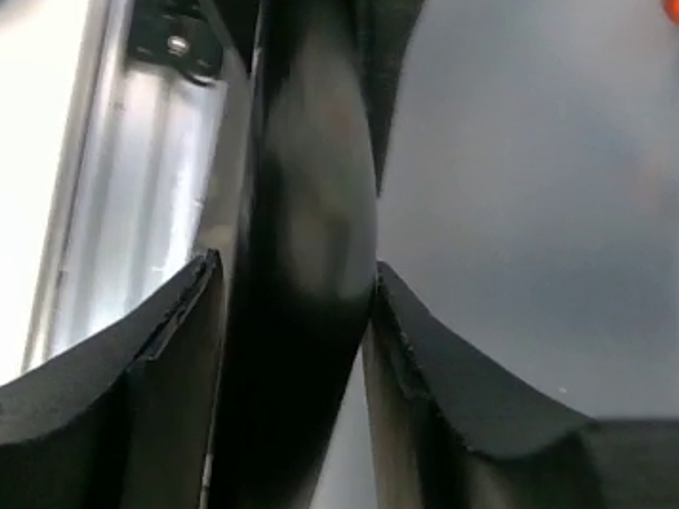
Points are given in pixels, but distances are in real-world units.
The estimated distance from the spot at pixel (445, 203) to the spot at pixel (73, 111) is 27 centimetres.
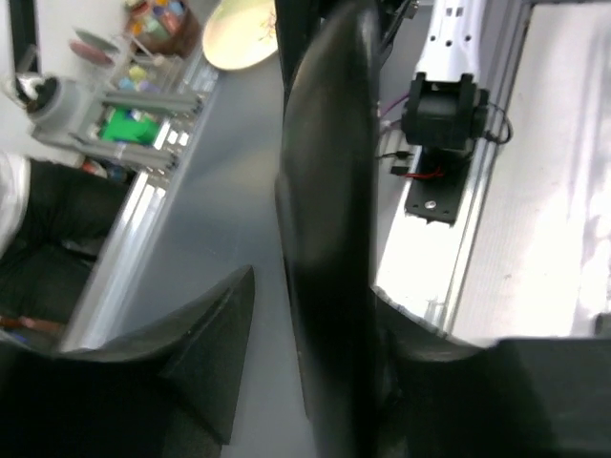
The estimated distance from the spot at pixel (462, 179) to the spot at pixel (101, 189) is 95 centimetres.
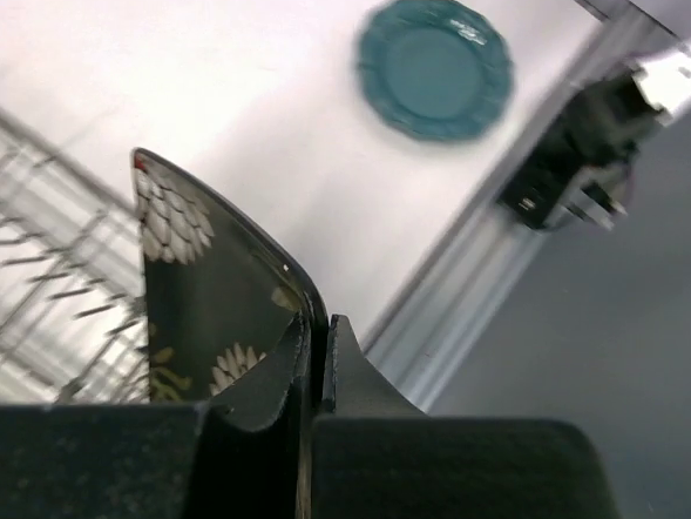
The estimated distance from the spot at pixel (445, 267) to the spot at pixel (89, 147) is 43 centimetres.
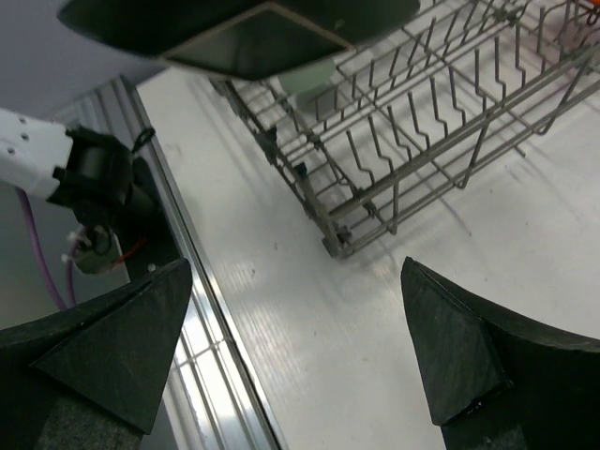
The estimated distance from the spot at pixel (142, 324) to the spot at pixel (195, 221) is 39 centimetres.
